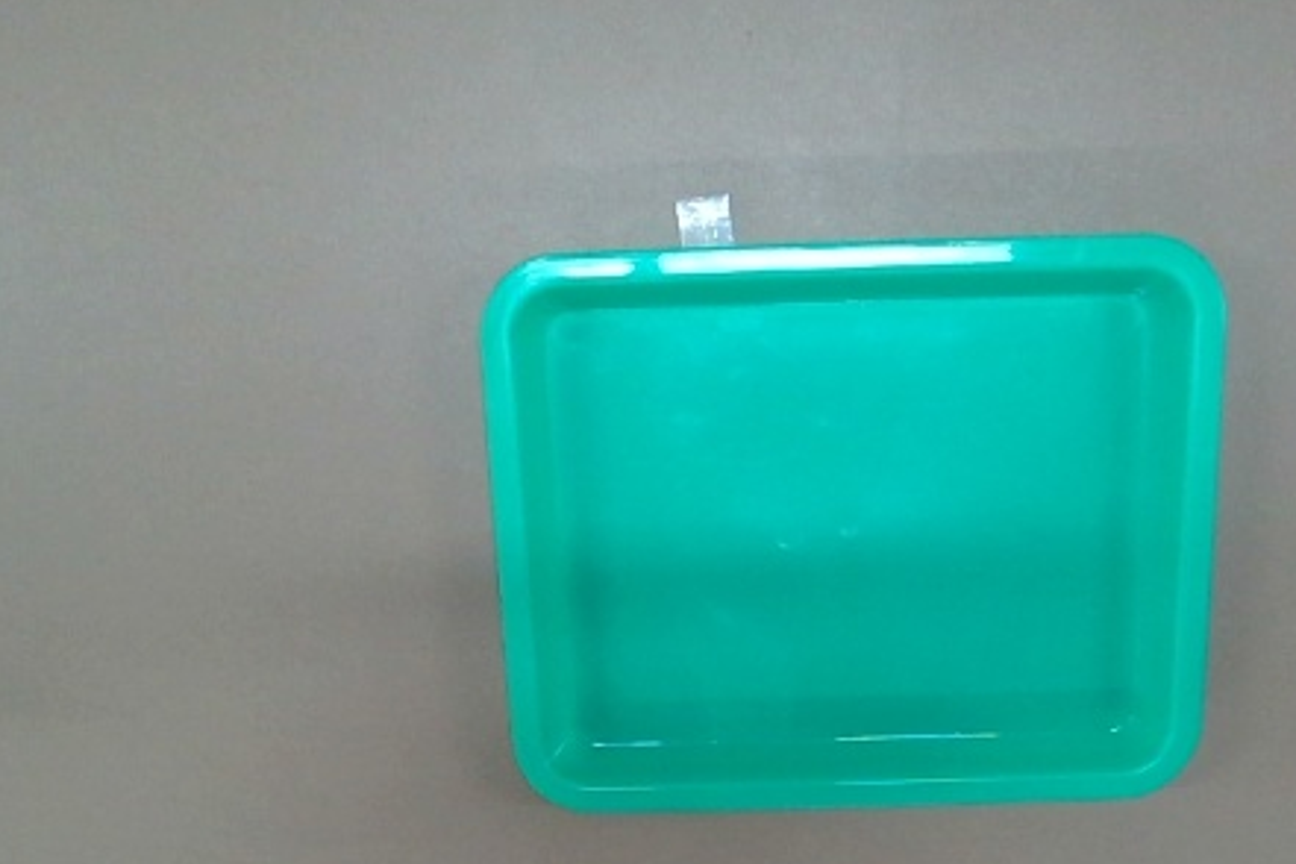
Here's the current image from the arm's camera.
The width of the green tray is 13 in.
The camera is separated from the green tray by 22 in.
